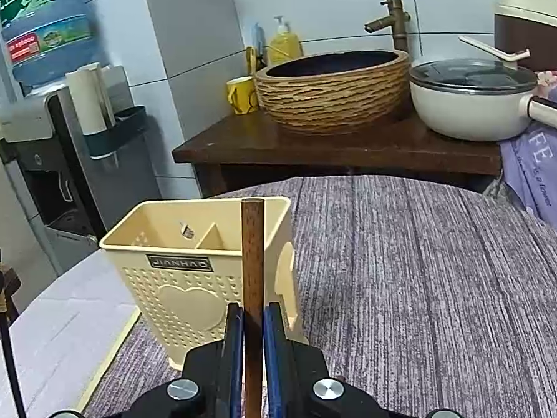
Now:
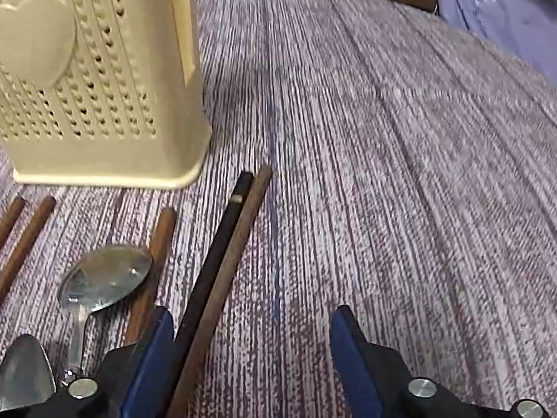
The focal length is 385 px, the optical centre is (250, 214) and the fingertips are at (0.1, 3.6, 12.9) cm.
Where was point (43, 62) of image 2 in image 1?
[202, 319]
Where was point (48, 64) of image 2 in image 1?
[205, 320]
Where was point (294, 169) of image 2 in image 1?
[359, 377]
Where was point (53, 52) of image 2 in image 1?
[209, 317]
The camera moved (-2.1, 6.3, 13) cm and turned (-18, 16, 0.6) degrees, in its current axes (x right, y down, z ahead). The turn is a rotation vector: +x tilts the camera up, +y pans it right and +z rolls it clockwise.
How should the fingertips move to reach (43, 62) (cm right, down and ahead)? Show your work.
Match in image 1: (202, 319)
Lens distortion: too large to triangulate
Estimated depth ≈ 15.3 cm
Right of the camera ≈ -9.8 cm
Down from the camera ≈ -7.2 cm
Offset = (right, down, depth) - fingertips = (-9.8, -7.2, 15.3) - (0.1, 3.6, 12.9) = (-9.9, -10.8, 2.4) cm
Between the fingers? no
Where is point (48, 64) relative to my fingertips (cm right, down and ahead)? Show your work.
Match in image 1: (205, 320)
Lens distortion: too large to triangulate
Estimated depth ≈ 15.4 cm
Right of the camera ≈ -9.5 cm
Down from the camera ≈ -7.1 cm
Offset = (right, down, depth) - fingertips = (-9.5, -7.1, 15.4) - (0.1, 3.6, 12.9) = (-9.6, -10.7, 2.5) cm
Between the fingers? no
